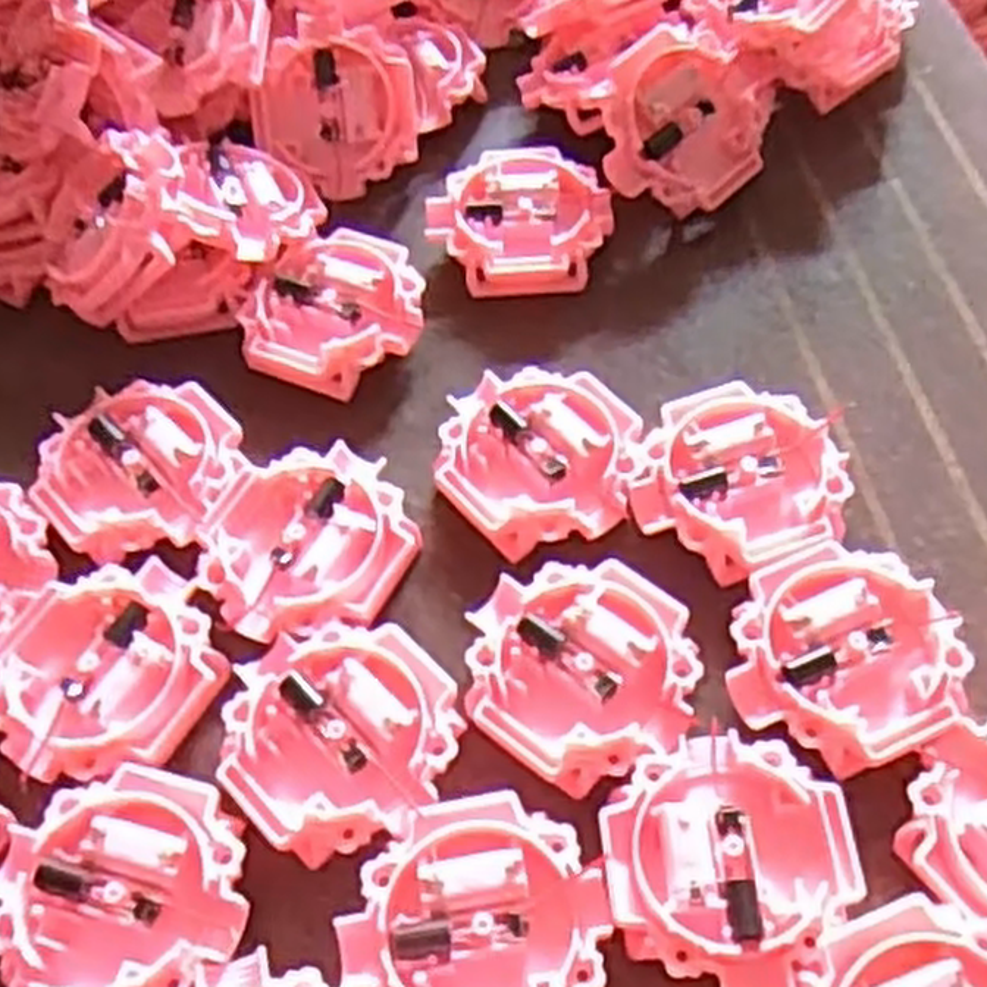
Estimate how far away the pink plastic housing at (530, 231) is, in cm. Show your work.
Edge pixels: (424, 222), (613, 222)
Actual size: about 5.8 cm
Size in pixels = 613 - 424 = 189 px
Focal length: about 1150 px
Depth = focal length * actual size / size in pixels = 1150 * 5.8 / 189 = 35.3 cm
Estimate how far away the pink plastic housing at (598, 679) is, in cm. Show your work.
Edge pixels: (583, 565), (583, 797)
Actual size: about 5.5 cm
Size in pixels = 797 - 565 = 232 px
Depth = focal length * actual size / size in pixels = 1150 * 5.5 / 232 = 27.3 cm
